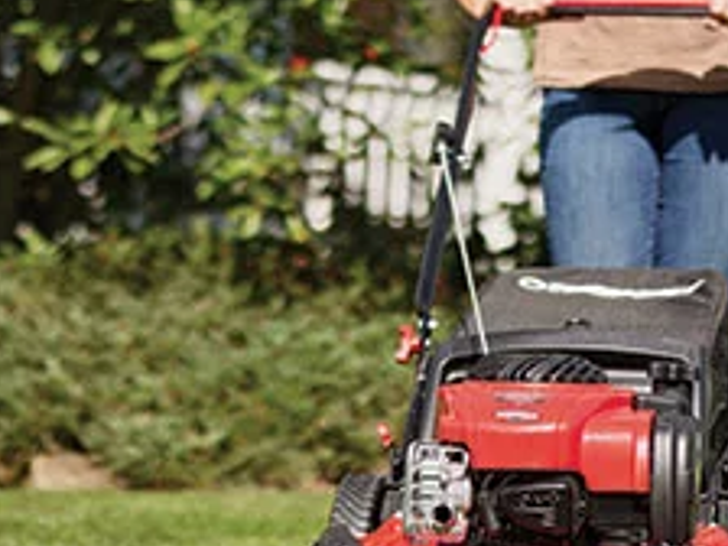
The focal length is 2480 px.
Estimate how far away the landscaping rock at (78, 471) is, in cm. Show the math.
Opposite edges: (25, 480), (120, 480)
Actual size ≈ 31.2 cm
Size in pixels = 120 − 25 = 95 px
Distance from the camera = focal length × actual size ÷ size in pixels = 2480 × 31.2 ÷ 95 = 814.5 cm
